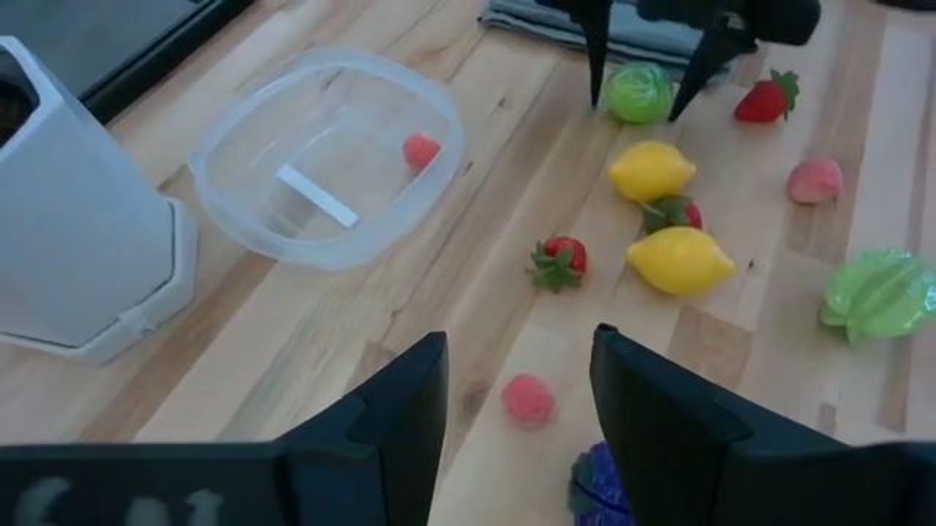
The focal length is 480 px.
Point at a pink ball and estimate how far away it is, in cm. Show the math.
Position in the image: (528, 399)
Edge pixels: (508, 386), (547, 415)
Apparent span = sqrt((547 - 508)^2 + (415 - 386)^2) = 49 px
Real span ≈ 2.8 cm
Depth = focal length * real span / apparent span = 480 * 2.8 / 49 = 27.4 cm
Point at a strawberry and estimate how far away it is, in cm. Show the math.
Position in the image: (768, 103)
Edge pixels: (766, 81), (766, 122)
Apparent span = 122 - 81 = 41 px
Real span ≈ 3.1 cm
Depth = focal length * real span / apparent span = 480 * 3.1 / 41 = 36.3 cm
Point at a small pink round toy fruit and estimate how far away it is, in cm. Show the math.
Position in the image: (813, 183)
Edge pixels: (814, 161), (814, 203)
Apparent span = 203 - 161 = 42 px
Real span ≈ 3.0 cm
Depth = focal length * real span / apparent span = 480 * 3.0 / 42 = 34.3 cm
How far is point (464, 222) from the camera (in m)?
0.35
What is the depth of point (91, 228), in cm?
24.8
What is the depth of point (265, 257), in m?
0.34
